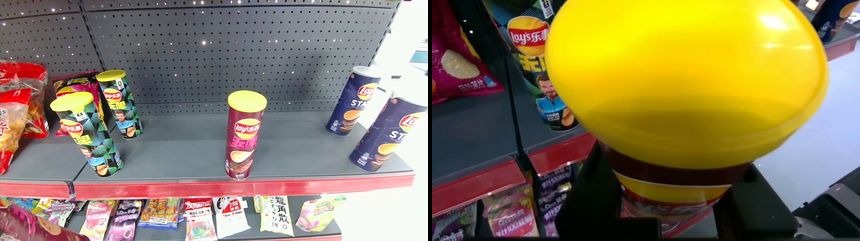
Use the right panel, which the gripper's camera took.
<question>What's the depth of point (537, 191) in this frame (mm)?</question>
<answer>683 millimetres</answer>
<question>Depth of point (480, 157) from the viewer (mm)?</question>
<answer>304 millimetres</answer>
<question>distance point (759, 197) and point (449, 29)
Answer in mm.</question>
<answer>531 millimetres</answer>
<question>Find the distance between point (473, 191) and point (480, 157). Answer in mm.</question>
<answer>45 millimetres</answer>
